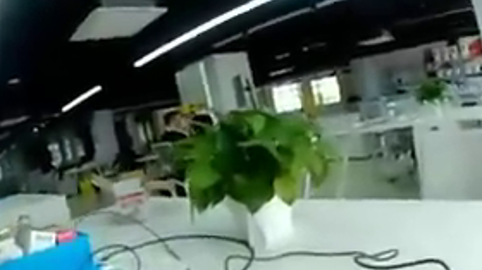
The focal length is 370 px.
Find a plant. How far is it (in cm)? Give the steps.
Location: (255, 157)
Edge pixels: (187, 175), (324, 142)
Apparent span = √((324 - 187)² + (175 - 142)²) = 141 px
True span ≈ 29.7 cm
Distance from the camera = focal length × true span / apparent span = 370 × 29.7 / 141 = 77.9 cm
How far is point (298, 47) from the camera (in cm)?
552.6
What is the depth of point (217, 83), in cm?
544.2
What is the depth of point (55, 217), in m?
2.61
